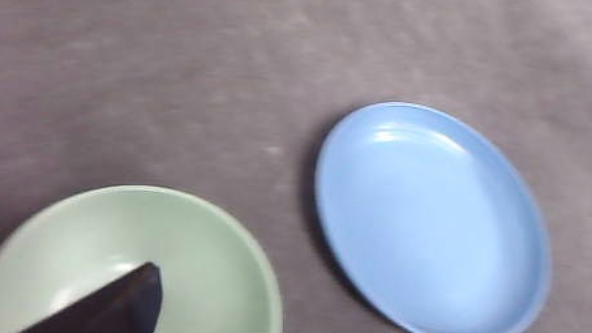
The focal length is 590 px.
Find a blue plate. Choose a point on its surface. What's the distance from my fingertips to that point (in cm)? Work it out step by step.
Where the fingertips would meet: pixel (387, 276), depth ≈ 12.3 cm
Blue plate: pixel (432, 223), depth ≈ 46.9 cm
Ahead = object depth - fingertip depth = 46.9 - 12.3 = 34.6 cm
Right of the fingertips ≈ 3.8 cm
Down from the fingertips ≈ 4.2 cm
Total distance = √(ahead² + right² + down²) = √(34.6² + 3.8² + 4.2²) = 35.1 cm
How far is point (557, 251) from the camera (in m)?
0.523
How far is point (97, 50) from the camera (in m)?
0.416
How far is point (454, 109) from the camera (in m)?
0.566
